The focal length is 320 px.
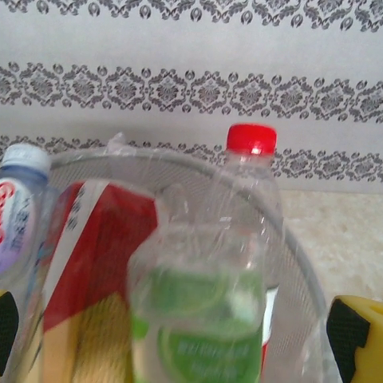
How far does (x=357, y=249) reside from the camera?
21.86 inches

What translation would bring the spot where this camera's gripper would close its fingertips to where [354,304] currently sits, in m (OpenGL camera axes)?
(0.049, 0.005, 0.008)

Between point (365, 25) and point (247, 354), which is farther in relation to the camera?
point (365, 25)

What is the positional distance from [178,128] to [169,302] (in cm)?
40.4

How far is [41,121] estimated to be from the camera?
0.48 metres

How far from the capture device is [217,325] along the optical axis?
119 mm

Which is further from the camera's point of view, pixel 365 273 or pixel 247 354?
pixel 365 273

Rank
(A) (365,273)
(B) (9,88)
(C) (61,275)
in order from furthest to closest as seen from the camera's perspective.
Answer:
(A) (365,273), (B) (9,88), (C) (61,275)

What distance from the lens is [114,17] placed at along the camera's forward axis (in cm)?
36.6

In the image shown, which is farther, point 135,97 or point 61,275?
point 135,97

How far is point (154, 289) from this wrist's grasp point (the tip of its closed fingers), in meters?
0.04

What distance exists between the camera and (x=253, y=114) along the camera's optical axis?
48.5cm

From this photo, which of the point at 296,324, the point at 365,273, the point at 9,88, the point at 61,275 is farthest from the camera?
the point at 365,273

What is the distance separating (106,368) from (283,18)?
15.69 inches

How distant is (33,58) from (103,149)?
0.783ft

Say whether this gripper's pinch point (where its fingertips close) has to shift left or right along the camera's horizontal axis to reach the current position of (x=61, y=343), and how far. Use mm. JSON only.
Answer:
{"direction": "left", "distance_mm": 55}

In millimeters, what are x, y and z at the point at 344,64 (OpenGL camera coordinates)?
(200, 167, -425)

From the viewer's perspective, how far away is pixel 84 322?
14.7cm

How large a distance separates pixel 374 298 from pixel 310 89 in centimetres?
33.4

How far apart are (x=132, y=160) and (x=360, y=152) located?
0.45m

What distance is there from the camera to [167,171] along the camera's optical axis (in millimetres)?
274

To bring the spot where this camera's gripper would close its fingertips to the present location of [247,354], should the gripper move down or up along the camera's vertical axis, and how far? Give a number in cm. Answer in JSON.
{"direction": "down", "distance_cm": 2.7}

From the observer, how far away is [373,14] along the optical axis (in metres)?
0.38

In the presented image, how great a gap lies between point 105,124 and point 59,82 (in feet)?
0.30

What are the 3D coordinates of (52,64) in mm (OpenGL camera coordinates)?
(-186, 170, -407)

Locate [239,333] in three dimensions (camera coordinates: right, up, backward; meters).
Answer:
(0.018, -0.054, -0.120)

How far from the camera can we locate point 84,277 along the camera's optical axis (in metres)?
0.15
